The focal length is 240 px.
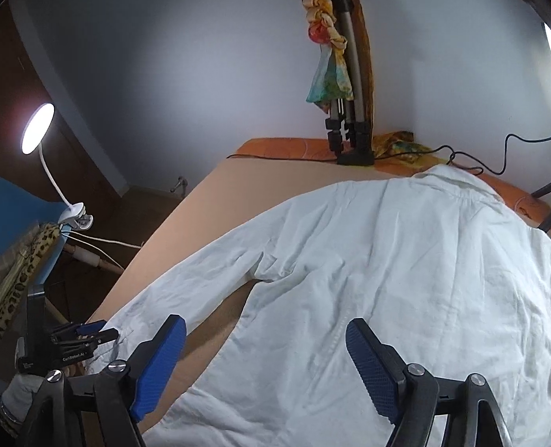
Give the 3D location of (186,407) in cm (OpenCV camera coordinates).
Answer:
(-9.6, 19.9, 19.4)

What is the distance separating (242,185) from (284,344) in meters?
0.306

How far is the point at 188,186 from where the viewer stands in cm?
97.8

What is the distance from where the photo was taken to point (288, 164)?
453mm

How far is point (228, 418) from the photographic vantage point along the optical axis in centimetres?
18.1

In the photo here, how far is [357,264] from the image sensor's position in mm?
264

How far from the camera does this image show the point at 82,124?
3.382 feet

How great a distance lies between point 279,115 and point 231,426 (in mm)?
555

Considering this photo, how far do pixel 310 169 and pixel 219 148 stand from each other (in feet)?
1.252

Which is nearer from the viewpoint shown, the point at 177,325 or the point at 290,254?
the point at 177,325

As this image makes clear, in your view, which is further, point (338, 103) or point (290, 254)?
point (338, 103)

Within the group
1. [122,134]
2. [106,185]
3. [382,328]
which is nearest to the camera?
[382,328]

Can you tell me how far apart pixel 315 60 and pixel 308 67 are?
2.2 centimetres

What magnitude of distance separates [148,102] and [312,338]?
844 millimetres

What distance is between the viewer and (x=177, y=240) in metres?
0.401

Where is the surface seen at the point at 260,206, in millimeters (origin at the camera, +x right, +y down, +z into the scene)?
(-25, -27, 395)

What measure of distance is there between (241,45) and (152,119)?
506 millimetres

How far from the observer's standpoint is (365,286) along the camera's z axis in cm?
24.2

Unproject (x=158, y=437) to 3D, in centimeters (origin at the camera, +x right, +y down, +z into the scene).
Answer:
(-13.2, 23.8, 16.7)

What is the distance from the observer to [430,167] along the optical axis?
36.0cm

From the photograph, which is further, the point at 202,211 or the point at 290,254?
the point at 202,211

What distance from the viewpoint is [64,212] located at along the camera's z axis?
50.2 cm

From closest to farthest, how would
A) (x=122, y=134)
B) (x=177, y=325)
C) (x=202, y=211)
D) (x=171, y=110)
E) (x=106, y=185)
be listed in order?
(x=177, y=325) < (x=202, y=211) < (x=171, y=110) < (x=122, y=134) < (x=106, y=185)
